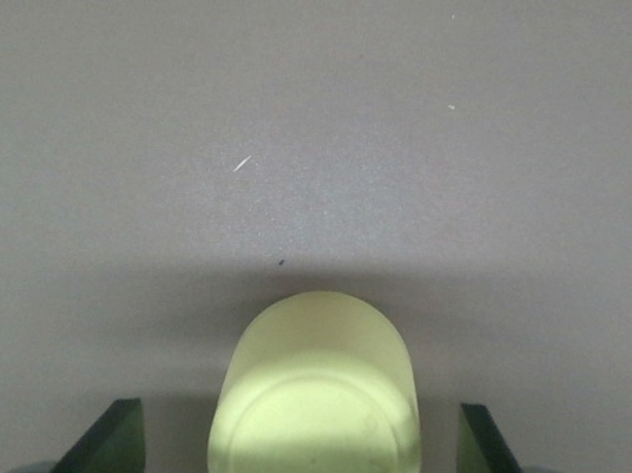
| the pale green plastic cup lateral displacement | 0.4 centimeters to the right. |
